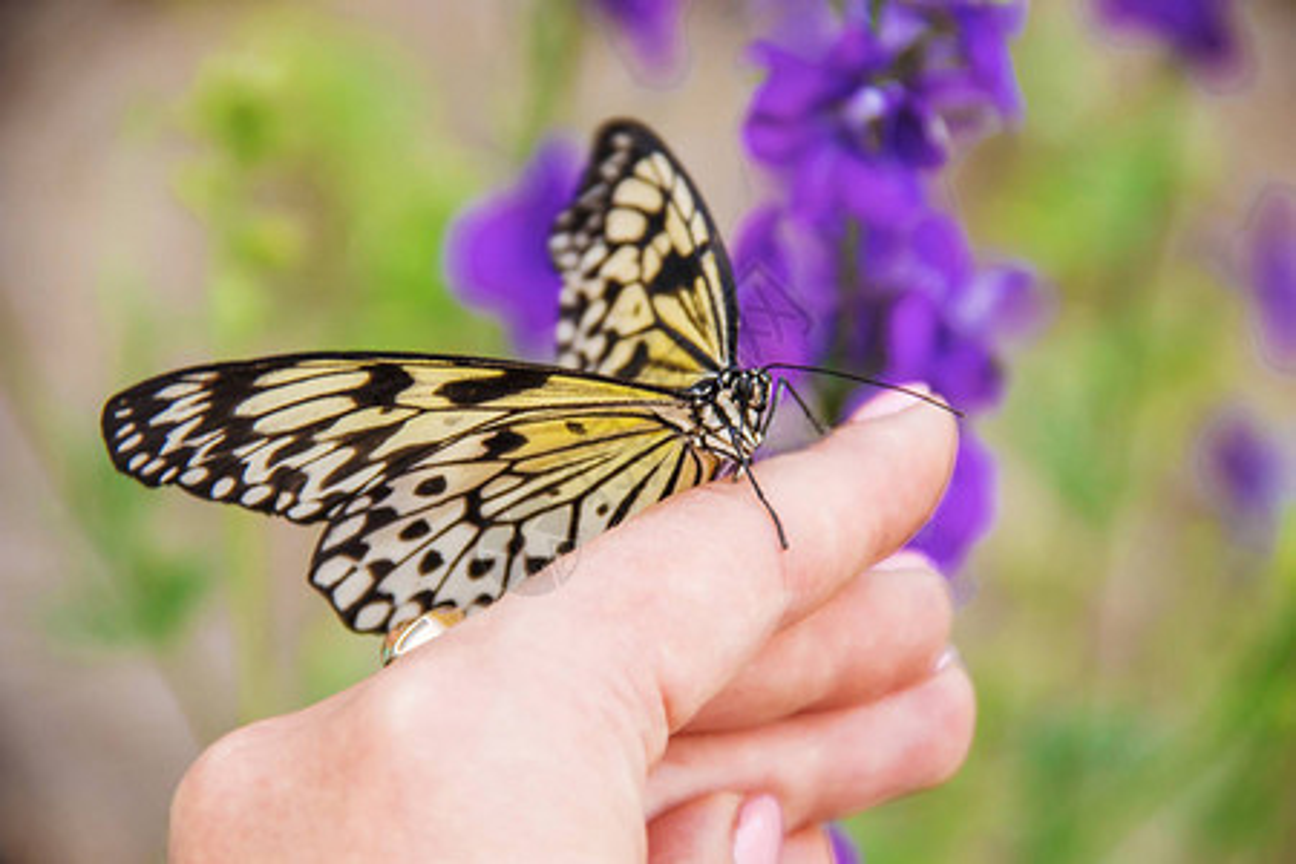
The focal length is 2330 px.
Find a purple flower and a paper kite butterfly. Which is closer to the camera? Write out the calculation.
Purple flower: pixel (516, 249), depth ≈ 38.8 cm
Paper kite butterfly: pixel (473, 421), depth ≈ 26.5 cm
Comparison: 26.5 < 38.8
Closer to the camera: paper kite butterfly
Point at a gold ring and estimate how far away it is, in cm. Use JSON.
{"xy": [419, 632], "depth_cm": 26.3}
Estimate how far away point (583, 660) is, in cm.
22.7
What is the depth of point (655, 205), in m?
0.288
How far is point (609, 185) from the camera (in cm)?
29.3
